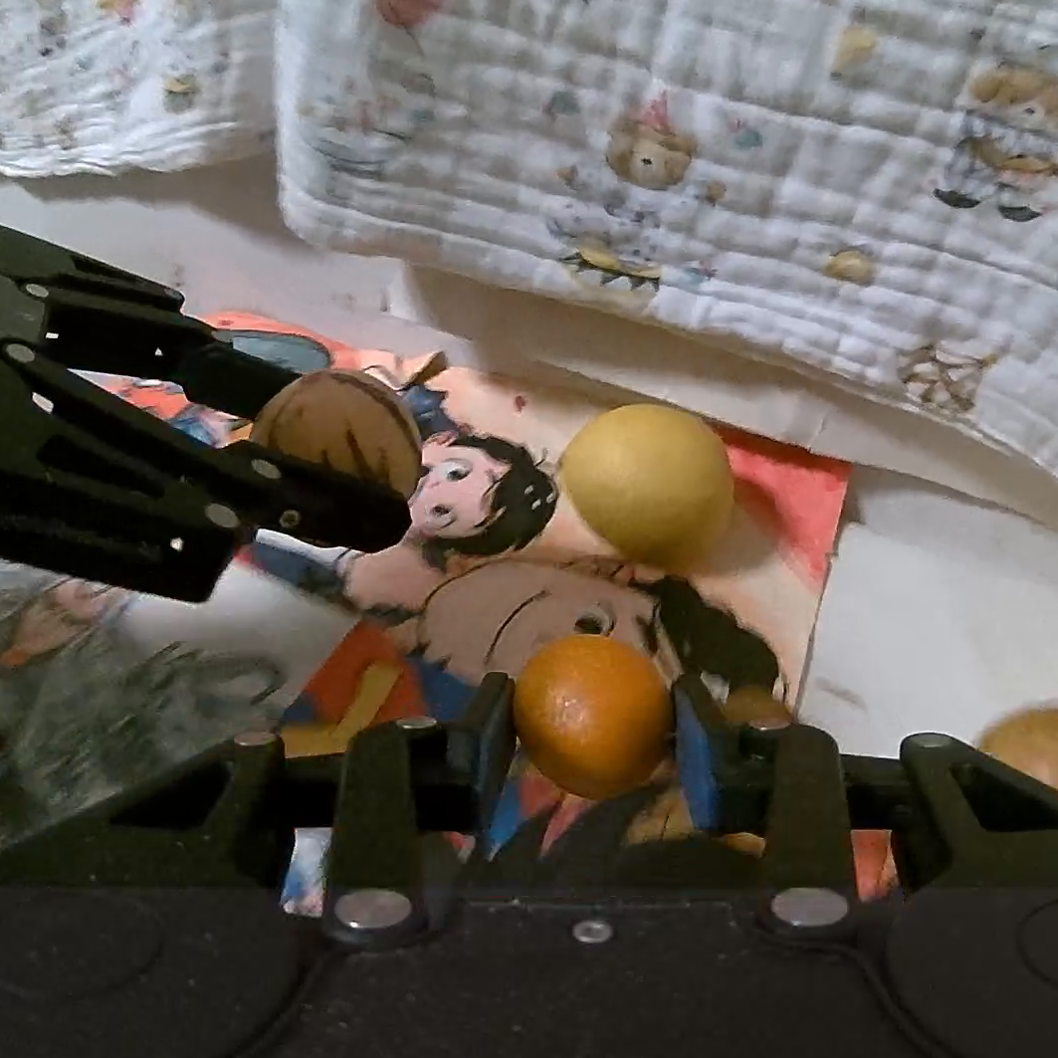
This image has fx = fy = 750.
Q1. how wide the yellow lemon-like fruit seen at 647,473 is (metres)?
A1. Around 0.062 metres.

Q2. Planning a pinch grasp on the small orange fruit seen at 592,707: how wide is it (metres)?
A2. Around 0.029 metres.

